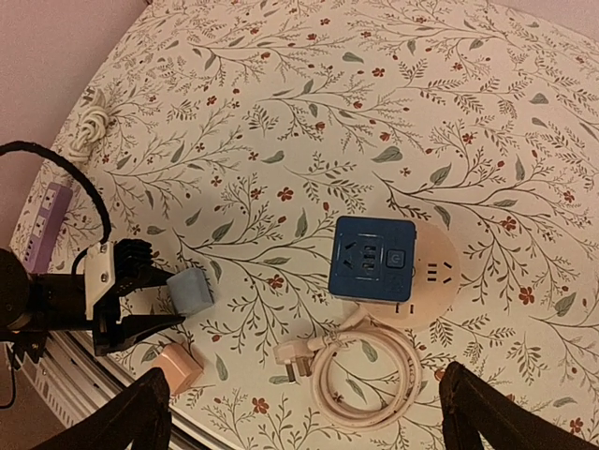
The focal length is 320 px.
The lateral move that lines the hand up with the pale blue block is 12 centimetres left.
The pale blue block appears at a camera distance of 32 centimetres.
